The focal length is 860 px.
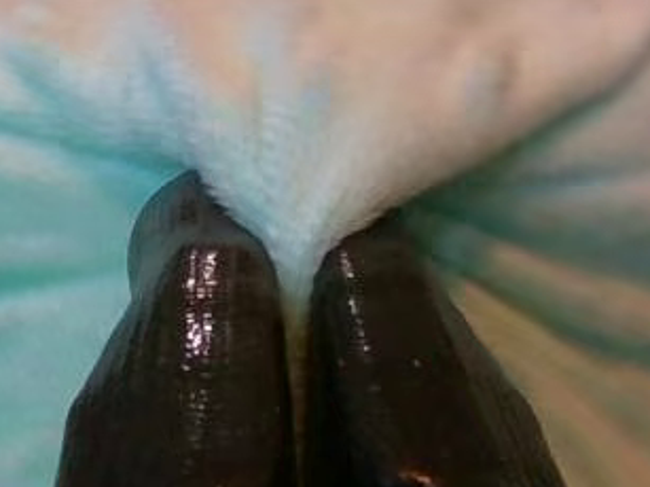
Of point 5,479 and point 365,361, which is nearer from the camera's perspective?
point 365,361

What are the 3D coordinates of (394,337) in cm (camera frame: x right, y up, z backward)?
(0.5, -0.7, -7.1)

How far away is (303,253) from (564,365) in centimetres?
4.9

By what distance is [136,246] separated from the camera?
0.093 m

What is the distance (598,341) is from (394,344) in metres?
0.055

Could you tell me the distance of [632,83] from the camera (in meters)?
0.115

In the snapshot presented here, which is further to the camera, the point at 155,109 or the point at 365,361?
the point at 155,109

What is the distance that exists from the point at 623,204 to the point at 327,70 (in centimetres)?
4.4

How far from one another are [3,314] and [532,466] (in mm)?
76

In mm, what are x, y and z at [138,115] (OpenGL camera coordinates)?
(-22, 15, -101)

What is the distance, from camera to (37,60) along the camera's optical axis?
0.116 metres

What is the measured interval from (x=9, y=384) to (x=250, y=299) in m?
0.054

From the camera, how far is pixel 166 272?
7.5 cm

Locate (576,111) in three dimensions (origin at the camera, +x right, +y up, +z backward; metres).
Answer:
(0.031, 0.017, -0.111)

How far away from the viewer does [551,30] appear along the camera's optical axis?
0.116m

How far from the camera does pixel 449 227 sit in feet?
0.362

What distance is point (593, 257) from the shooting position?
0.116 m

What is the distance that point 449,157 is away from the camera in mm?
95

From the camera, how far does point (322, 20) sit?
106 mm
